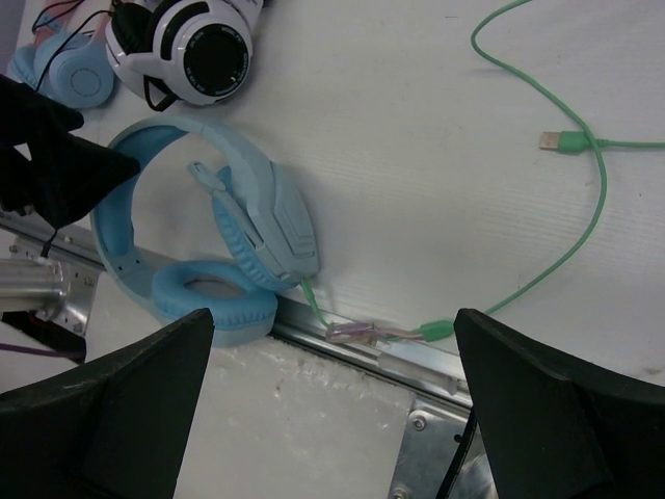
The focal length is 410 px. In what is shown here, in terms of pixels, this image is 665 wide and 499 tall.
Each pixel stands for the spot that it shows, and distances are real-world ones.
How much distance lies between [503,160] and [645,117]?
93 mm

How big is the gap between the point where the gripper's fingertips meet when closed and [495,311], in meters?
0.20

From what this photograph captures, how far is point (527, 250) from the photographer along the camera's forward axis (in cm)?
30.1

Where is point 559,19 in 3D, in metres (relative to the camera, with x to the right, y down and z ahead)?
(0.167, -0.175, 0.304)

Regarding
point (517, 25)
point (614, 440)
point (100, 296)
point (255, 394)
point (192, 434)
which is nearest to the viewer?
point (614, 440)

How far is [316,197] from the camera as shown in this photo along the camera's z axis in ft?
1.26

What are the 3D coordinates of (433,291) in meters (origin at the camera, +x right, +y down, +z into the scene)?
(0.077, 0.031, 0.329)

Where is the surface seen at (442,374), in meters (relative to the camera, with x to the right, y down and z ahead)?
(0.082, 0.096, 0.321)

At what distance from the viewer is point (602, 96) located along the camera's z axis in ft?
0.94

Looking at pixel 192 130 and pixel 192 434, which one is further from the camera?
pixel 192 434

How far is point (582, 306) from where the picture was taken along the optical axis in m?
0.28

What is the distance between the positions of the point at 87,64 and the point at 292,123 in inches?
11.04

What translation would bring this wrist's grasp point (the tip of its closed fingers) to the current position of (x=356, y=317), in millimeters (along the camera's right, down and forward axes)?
(19, 33, 208)

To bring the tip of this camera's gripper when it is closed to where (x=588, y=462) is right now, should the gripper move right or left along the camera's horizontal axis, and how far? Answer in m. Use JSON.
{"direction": "right", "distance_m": 0.047}

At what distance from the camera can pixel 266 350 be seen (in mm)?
388

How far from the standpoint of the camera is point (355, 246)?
362 millimetres

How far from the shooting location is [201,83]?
38.3 cm

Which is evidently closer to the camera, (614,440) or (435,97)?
(614,440)

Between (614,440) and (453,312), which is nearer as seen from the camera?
(614,440)

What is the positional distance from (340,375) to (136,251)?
240 mm

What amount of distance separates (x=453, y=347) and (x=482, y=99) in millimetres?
198

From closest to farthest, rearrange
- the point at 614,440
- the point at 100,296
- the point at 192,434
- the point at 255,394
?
the point at 614,440, the point at 255,394, the point at 192,434, the point at 100,296

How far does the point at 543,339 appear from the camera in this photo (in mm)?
293

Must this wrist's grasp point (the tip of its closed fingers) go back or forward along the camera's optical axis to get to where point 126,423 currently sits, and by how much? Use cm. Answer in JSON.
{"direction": "back", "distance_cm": 6.0}

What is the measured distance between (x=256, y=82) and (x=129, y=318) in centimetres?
30.4

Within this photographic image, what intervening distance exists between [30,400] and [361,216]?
0.31 m

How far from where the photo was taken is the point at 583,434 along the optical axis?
0.242 ft
